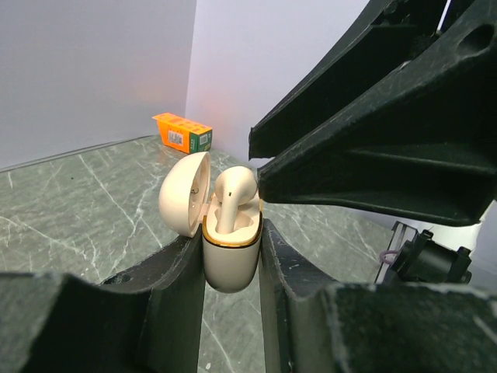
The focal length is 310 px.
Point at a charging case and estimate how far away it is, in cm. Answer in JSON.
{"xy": [231, 252], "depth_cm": 10.5}
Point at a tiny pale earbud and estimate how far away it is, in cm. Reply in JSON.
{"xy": [235, 186], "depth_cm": 11.3}
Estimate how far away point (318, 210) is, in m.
0.722
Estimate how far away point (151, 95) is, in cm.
87.2
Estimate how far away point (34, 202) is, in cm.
55.5
